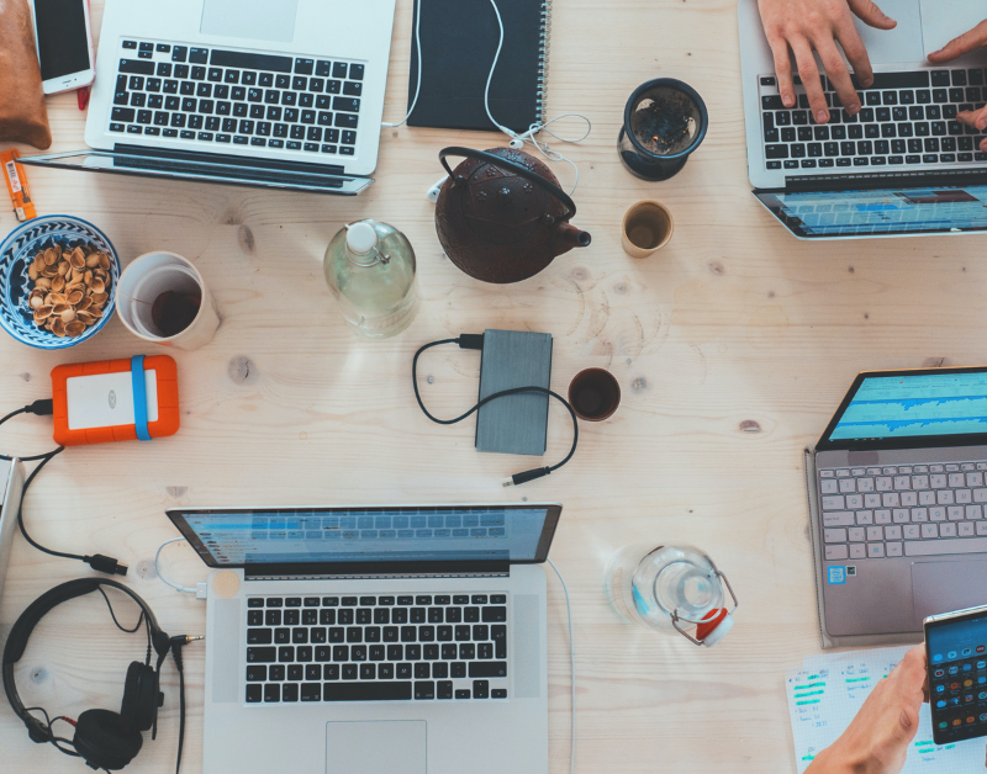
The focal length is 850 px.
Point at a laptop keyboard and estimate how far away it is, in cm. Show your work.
Position in the image: (376, 648)
Endpoints: (248, 651), (505, 646)
Size in the image = sqrt((505 - 248)^2 + (651 - 646)^2) = 257 px
Physical size ≈ 26.8 cm
Depth = focal length * physical size / size in the image = 850 * 26.8 / 257 = 88.6 cm
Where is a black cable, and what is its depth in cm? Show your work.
Position in the image: (491, 397)
Endpoints: (418, 349), (568, 461)
Size in the image = sqrt((568 - 418)^2 + (461 - 349)^2) = 187 px
Physical size ≈ 20.6 cm
Depth = focal length * physical size / size in the image = 850 * 20.6 / 187 = 93.6 cm
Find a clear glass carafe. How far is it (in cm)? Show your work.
Position in the image: (373, 277)
Endpoints: (357, 223), (390, 335)
Size in the image = sqrt((390 - 357)^2 + (335 - 223)^2) = 117 px
Physical size ≈ 12.1 cm
Depth = focal length * physical size / size in the image = 850 * 12.1 / 117 = 87.9 cm
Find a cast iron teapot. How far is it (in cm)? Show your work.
Position in the image: (503, 215)
Endpoints: (439, 159), (566, 252)
Size in the image = sqrt((566 - 439)^2 + (252 - 159)^2) = 157 px
Physical size ≈ 14.6 cm
Depth = focal length * physical size / size in the image = 850 * 14.6 / 157 = 79.0 cm
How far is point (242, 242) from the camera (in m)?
0.959
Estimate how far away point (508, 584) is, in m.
0.898
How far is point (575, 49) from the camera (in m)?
0.983
